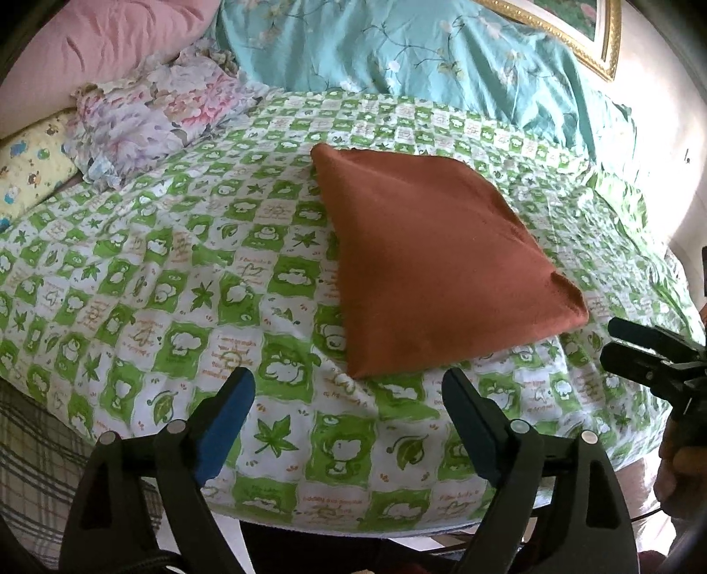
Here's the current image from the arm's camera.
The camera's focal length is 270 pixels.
**Question:** whats closer to the camera the green-and-white checked sheet at x=176, y=282 or the spot at x=383, y=79
Answer 'n/a' if you can't see it.
**Answer:** the green-and-white checked sheet at x=176, y=282

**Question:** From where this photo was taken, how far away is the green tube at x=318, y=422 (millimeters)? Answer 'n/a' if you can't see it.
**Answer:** n/a

